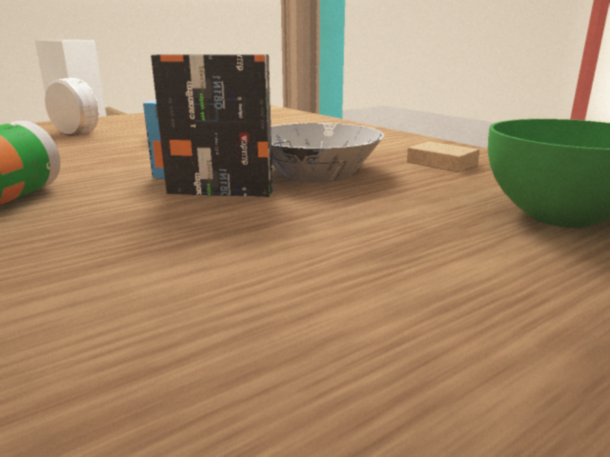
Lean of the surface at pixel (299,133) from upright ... 36°
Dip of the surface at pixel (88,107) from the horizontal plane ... 86°
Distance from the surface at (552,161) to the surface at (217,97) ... 277 millimeters
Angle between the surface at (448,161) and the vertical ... 0°
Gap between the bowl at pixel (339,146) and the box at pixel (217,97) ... 13 millimeters
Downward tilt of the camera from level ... 22°
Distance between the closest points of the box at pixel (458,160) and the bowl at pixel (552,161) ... 92 millimeters
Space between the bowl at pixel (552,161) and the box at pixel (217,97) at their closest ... 190 millimeters
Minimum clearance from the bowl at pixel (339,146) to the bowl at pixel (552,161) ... 114 millimeters
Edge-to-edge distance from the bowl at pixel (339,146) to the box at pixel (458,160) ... 52 millimeters
